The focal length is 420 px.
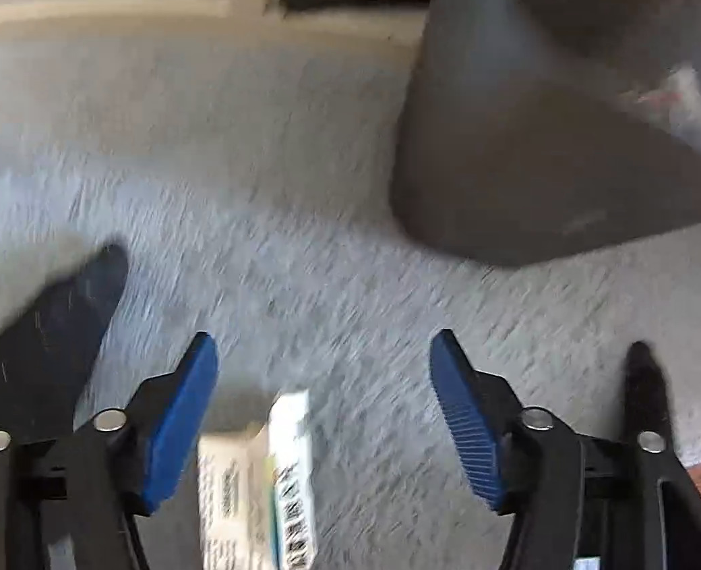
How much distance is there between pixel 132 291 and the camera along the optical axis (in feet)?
0.905

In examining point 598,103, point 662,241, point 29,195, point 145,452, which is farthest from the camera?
point 662,241

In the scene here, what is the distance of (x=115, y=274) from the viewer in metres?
0.268

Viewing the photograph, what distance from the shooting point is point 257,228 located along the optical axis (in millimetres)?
300

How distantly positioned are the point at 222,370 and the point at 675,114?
11.50 inches

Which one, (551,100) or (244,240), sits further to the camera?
(244,240)

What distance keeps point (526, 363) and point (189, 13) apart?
16.84 inches

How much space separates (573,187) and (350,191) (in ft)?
0.604

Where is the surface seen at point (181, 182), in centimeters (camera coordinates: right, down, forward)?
(-13.0, -7.7, 29.5)

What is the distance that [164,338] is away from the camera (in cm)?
27.5

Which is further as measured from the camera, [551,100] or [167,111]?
[167,111]

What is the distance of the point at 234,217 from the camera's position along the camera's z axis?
29.8 centimetres

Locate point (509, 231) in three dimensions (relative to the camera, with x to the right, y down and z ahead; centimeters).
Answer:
(9.9, -3.1, 24.3)

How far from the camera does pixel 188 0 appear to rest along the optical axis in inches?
11.35

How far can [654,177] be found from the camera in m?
0.139

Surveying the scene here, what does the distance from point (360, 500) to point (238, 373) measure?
130 mm

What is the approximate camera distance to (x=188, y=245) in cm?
28.9

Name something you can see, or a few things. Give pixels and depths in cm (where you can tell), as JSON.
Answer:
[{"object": "grey bin", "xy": [562, 123], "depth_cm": 12.3}, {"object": "crumpled white carton", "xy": [259, 508]}, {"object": "pale grey carpet", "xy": [225, 177], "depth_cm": 30.2}]
